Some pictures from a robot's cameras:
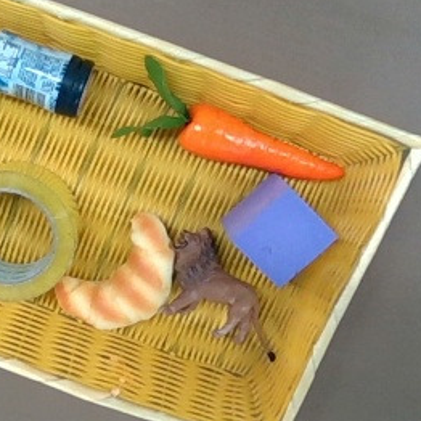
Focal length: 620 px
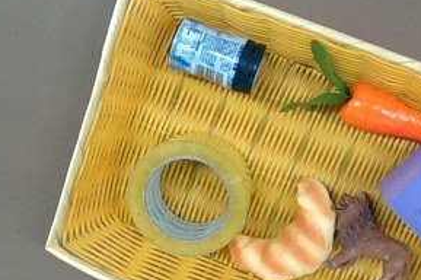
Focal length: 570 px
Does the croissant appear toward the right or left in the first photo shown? left
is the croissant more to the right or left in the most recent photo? right
